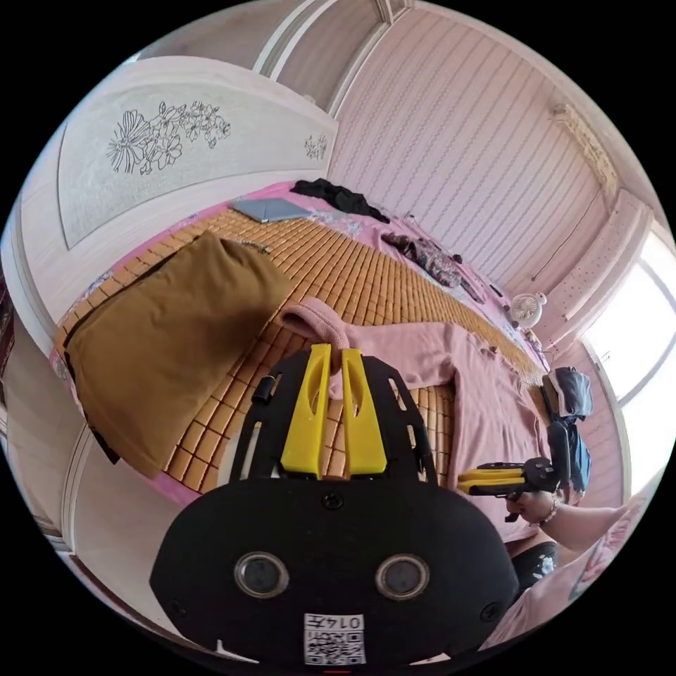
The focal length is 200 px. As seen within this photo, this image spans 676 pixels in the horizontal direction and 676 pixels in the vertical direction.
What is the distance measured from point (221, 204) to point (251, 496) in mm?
755

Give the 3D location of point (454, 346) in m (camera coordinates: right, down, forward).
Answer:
(0.281, 0.005, 0.437)

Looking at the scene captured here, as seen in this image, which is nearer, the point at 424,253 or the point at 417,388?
the point at 417,388

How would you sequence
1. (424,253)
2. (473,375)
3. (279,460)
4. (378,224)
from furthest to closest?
(378,224) > (424,253) > (473,375) > (279,460)

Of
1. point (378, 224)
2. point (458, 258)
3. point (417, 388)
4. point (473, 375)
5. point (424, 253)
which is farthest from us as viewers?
point (458, 258)

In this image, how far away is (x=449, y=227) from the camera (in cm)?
130.0

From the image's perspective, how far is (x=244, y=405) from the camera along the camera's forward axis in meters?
0.22

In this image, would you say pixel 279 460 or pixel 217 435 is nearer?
pixel 279 460

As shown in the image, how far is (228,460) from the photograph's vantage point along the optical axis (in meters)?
0.06

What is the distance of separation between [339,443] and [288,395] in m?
0.18

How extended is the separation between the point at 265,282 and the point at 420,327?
1.130ft

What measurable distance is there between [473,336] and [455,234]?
1.30 metres

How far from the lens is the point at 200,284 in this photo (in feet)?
0.64

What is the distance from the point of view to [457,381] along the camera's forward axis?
1.152 ft

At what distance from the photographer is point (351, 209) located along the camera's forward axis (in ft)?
2.86

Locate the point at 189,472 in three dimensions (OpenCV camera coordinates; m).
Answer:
(-0.163, 0.139, 0.150)

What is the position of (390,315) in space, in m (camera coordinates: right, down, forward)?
(0.116, -0.068, 0.439)

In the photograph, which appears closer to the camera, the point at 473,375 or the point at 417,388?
the point at 417,388

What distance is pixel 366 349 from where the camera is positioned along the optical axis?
34.0 cm

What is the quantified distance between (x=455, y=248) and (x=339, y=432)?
1.79 metres

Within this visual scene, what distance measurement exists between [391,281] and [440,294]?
23.9 centimetres

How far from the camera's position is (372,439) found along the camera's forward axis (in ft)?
0.23

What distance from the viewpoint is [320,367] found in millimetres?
107
